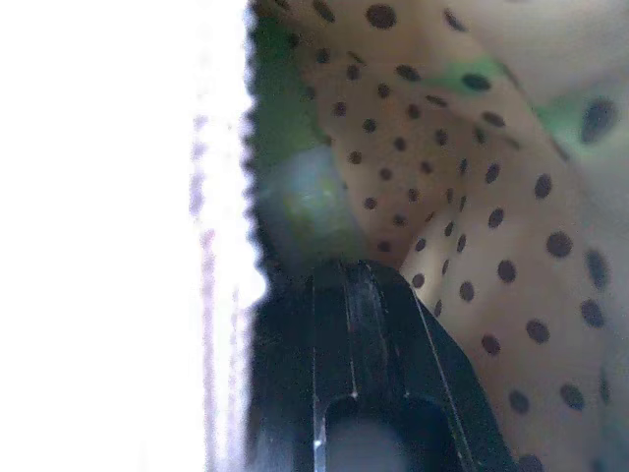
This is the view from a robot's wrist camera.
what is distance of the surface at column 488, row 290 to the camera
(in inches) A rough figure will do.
It's roughly 3 in from the lens.

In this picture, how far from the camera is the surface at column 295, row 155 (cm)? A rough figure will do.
About 10 cm from the camera.

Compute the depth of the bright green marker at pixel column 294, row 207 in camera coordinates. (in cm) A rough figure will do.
It's 10 cm away.

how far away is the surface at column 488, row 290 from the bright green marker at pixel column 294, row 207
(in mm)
48 mm

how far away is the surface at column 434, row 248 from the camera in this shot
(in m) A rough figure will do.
Its depth is about 0.10 m.

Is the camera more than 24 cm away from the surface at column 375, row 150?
no

